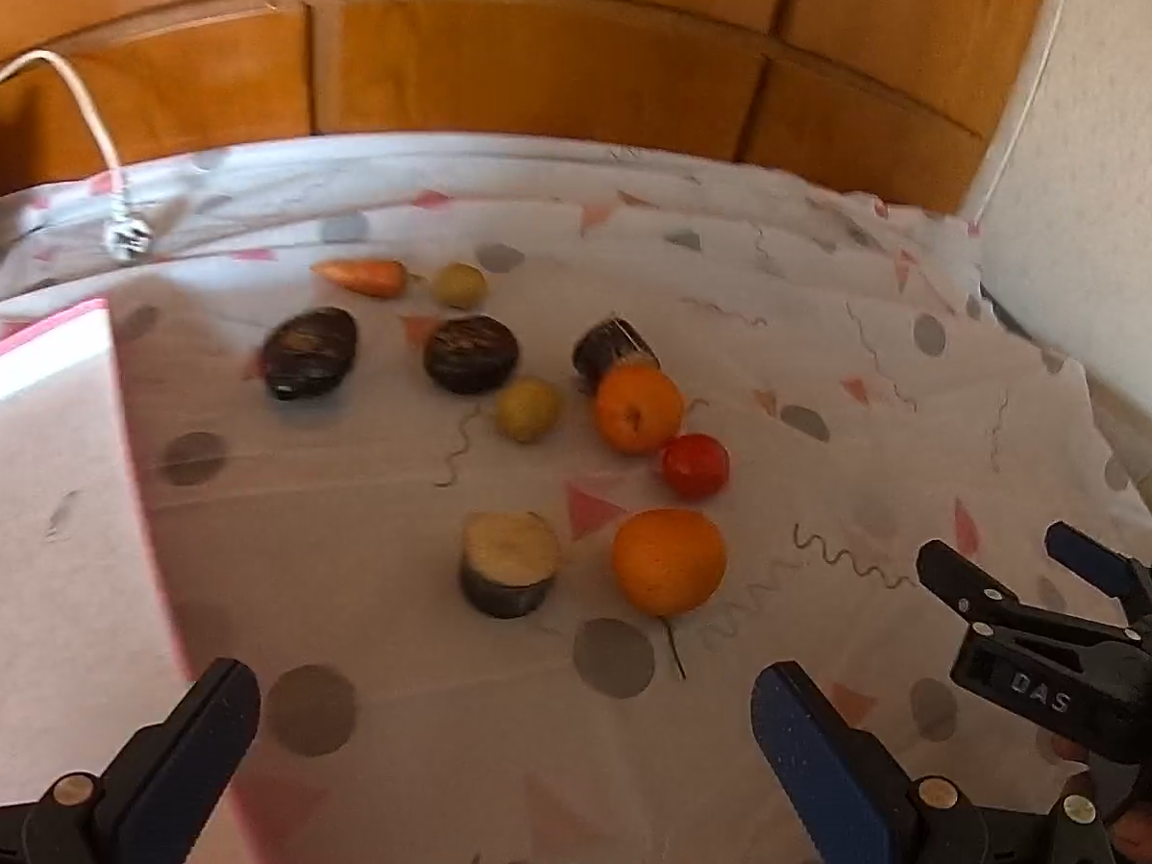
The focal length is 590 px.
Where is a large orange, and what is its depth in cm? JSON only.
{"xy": [668, 559], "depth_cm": 19.2}
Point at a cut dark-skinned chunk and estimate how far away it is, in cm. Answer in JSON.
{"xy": [510, 562], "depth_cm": 19.2}
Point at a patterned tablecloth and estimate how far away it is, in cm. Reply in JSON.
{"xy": [607, 781], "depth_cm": 16.9}
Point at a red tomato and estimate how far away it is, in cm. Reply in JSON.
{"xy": [697, 466], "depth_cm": 23.8}
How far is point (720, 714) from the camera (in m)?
0.187
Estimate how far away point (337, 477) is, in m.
0.231
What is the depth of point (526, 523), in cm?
20.2
